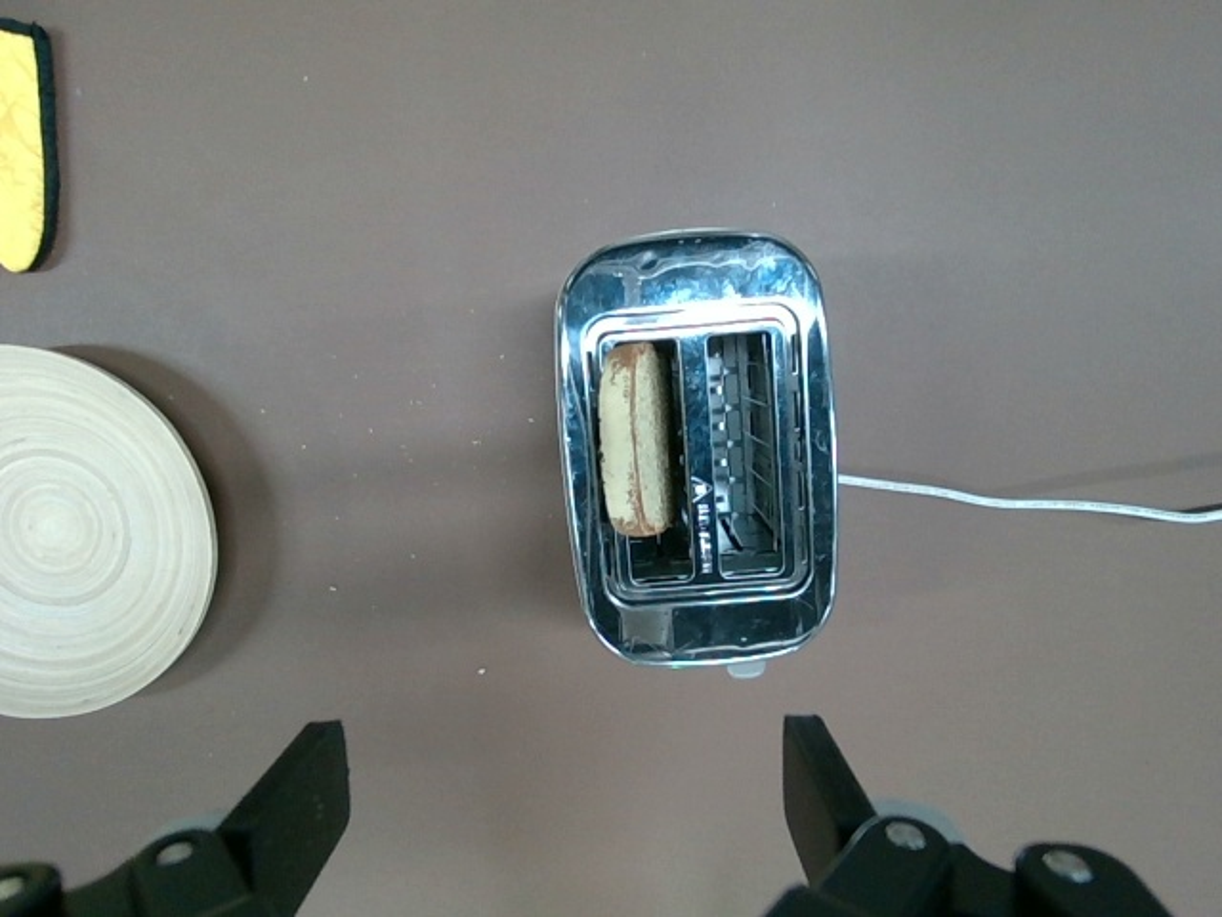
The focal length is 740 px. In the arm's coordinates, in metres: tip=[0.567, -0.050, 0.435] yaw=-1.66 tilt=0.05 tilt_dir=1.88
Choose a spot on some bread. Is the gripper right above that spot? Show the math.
Bread: pixel (634, 390)
Going straight down, the gripper lands at: (609, 515)
Error right in the picture ≈ 0.014 m
Error up in the picture ≈ 0.066 m
Picture right, in the arm's axes = (cos(yaw), sin(yaw)) = (cos(-1.66), sin(-1.66)) = (-0.089, -0.996)
Picture up, in the arm's axes = (-sin(yaw), cos(yaw)) = (0.996, -0.089)
Move = error right * picture right + error up * picture up = 0.014 * (-0.089, -0.996) + 0.066 * (0.996, -0.089) = (0.064, -0.020) m
New position = tip + move = (0.567, -0.050) + (0.064, -0.020) = (0.631, -0.070) m
Length of the move = sqrt(0.064^2 + (-0.020)^2) = 0.067 m
Lined up (within 0.02 m)? 0.067 >= 0.02, so no
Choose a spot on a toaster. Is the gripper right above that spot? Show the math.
Toaster: pixel (732, 587)
Going straight down, the gripper lands at: (609, 515)
Error right in the picture ≈ 0.070 m
Error up in the picture ≈ -0.048 m
Picture right, in the arm's axes = (cos(yaw), sin(yaw)) = (cos(-1.66), sin(-1.66)) = (-0.089, -0.996)
Picture up, in the arm's axes = (-sin(yaw), cos(yaw)) = (0.996, -0.089)
Move = error right * picture right + error up * picture up = 0.070 * (-0.089, -0.996) + (-0.048) * (0.996, -0.089) = (-0.054, -0.065) m
New position = tip + move = (0.567, -0.050) + (-0.054, -0.065) = (0.513, -0.115) m
Length of the move = sqrt((-0.054)^2 + (-0.065)^2) = 0.085 m
Lined up (within 0.02 m)? 0.085 >= 0.02, so no
